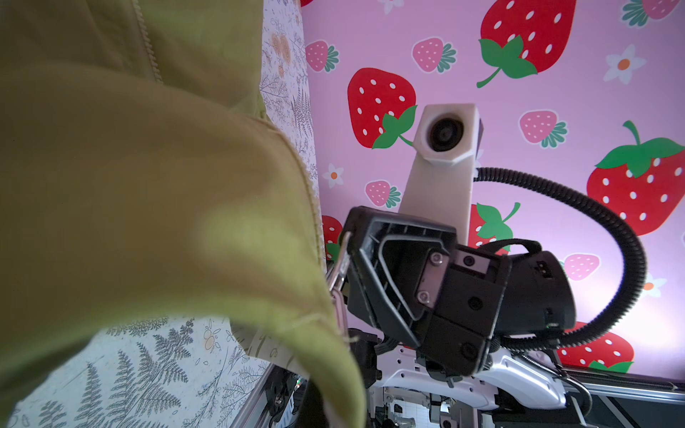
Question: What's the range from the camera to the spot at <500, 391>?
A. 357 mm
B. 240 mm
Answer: A. 357 mm

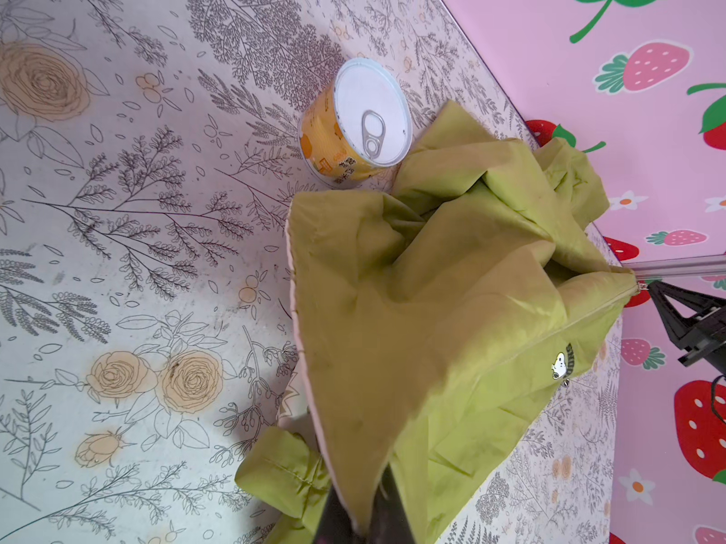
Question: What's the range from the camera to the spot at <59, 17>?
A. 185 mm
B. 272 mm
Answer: A. 185 mm

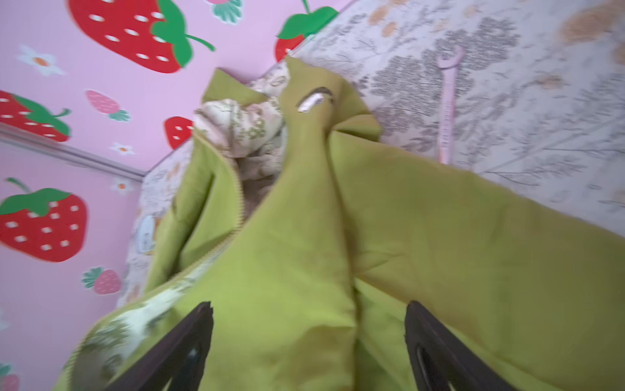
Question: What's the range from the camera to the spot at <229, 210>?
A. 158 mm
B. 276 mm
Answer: B. 276 mm

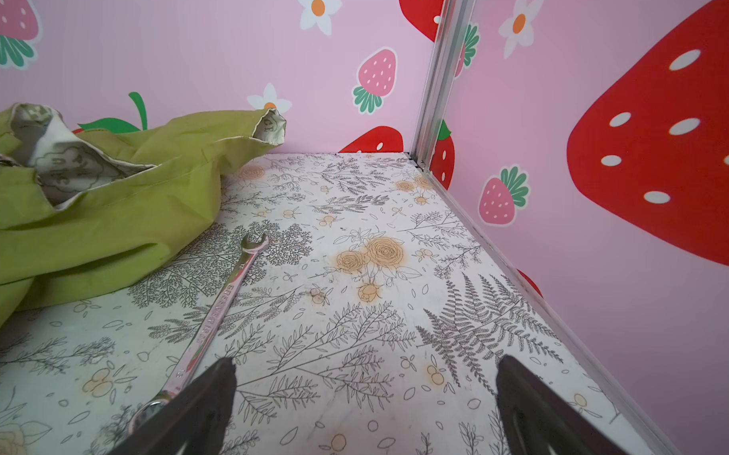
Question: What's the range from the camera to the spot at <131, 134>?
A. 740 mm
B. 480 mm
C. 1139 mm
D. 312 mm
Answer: D. 312 mm

